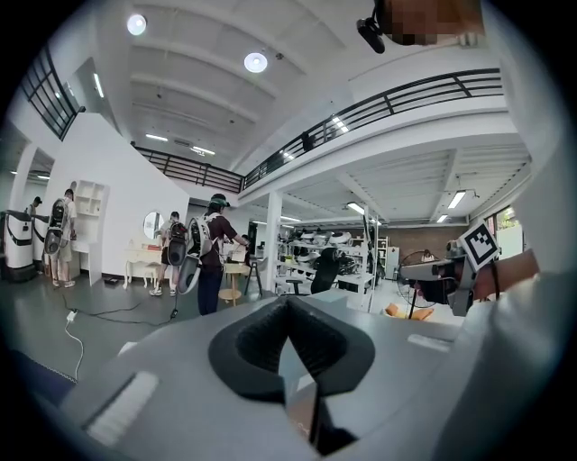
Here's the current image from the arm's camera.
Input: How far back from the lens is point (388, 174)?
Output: About 2.31m
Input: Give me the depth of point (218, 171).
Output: About 4.53m
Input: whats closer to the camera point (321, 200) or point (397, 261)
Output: Point (321, 200)
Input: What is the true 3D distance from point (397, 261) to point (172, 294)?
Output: About 7.78m
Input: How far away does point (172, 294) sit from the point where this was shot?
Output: About 1.87m
